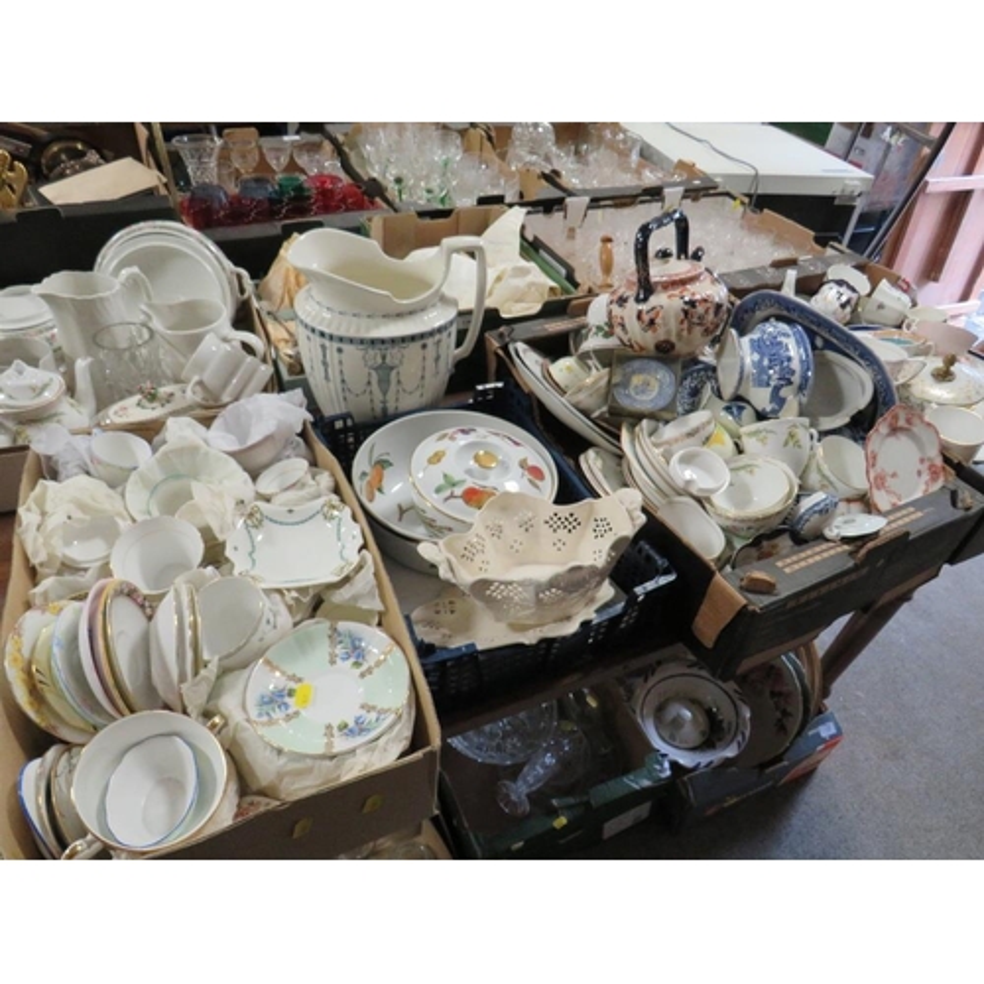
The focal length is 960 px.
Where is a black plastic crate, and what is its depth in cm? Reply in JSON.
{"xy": [542, 656], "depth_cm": 116.3}
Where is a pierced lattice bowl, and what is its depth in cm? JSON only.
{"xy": [538, 553], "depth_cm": 117.9}
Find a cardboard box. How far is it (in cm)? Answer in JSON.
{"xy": [565, 811], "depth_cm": 149.0}
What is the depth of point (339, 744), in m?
0.989
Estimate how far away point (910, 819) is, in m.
1.800
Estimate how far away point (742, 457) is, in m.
1.340
